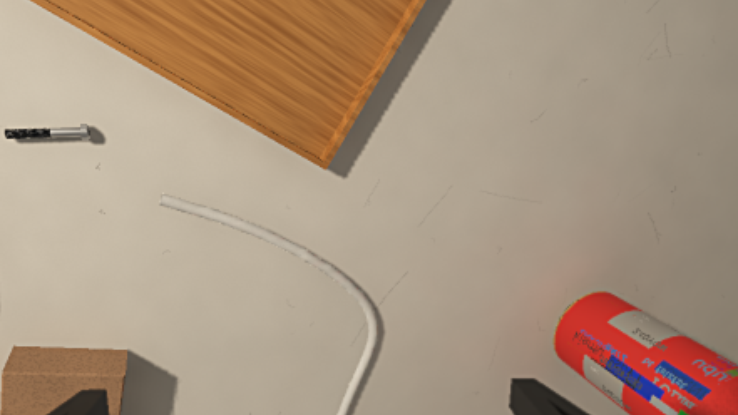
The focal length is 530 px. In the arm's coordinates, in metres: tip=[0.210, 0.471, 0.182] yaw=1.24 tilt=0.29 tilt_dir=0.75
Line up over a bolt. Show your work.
Bolt: at (49, 133)
Spot straight below the gripper: (215, 178)
Gap right in the picture: about -0.063 m
Gap up in the picture: about 0.025 m
Picture right, in the arm's axes = (cos(yaw), sin(yaw)) = (cos(1.24), sin(1.24)) = (0.325, 0.946)
Picture up, in the arm's axes = (-sin(yaw), cos(yaw)) = (-0.946, 0.325)
Move = gap right * picture right + gap up * picture up = -0.063 * (0.325, 0.946) + 0.025 * (-0.946, 0.325) = (-0.044, -0.051) m
New position = tip + move = (0.210, 0.471) + (-0.044, -0.051) = (0.166, 0.420) m
Length of the move = sqrt((-0.044)^2 + (-0.051)^2) = 0.067 m
Lined up already (within 0.02 m)? 0.067 >= 0.02, so no
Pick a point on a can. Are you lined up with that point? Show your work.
Can: at (707, 407)
Spot straight below the gripper: (215, 178)
Gap right in the picture: about 0.205 m
Gap up in the picture: about -0.100 m
Picture right, in the arm's axes = (cos(yaw), sin(yaw)) = (cos(1.24), sin(1.24)) = (0.325, 0.946)
Picture up, in the arm's axes = (-sin(yaw), cos(yaw)) = (-0.946, 0.325)
Move = gap right * picture right + gap up * picture up = 0.205 * (0.325, 0.946) + (-0.100) * (-0.946, 0.325) = (0.161, 0.161) m
New position = tip + move = (0.210, 0.471) + (0.161, 0.161) = (0.371, 0.632) m
Length of the move = sqrt(0.161^2 + 0.161^2) = 0.228 m
Lined up (within 0.02 m)? 0.228 >= 0.02, so no
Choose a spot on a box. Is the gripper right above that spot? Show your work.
Box: at (51, 385)
Spot straight below the gripper: (215, 178)
Gap right in the picture: about -0.078 m
Gap up in the picture: about -0.080 m
Picture right, in the arm's axes = (cos(yaw), sin(yaw)) = (cos(1.24), sin(1.24)) = (0.325, 0.946)
Picture up, in the arm's axes = (-sin(yaw), cos(yaw)) = (-0.946, 0.325)
Move = gap right * picture right + gap up * picture up = -0.078 * (0.325, 0.946) + (-0.080) * (-0.946, 0.325) = (0.050, -0.100) m
New position = tip + move = (0.210, 0.471) + (0.050, -0.100) = (0.260, 0.371) m
Length of the move = sqrt(0.050^2 + (-0.100)^2) = 0.112 m
Lined up (within 0.02 m)? 0.112 >= 0.02, so no
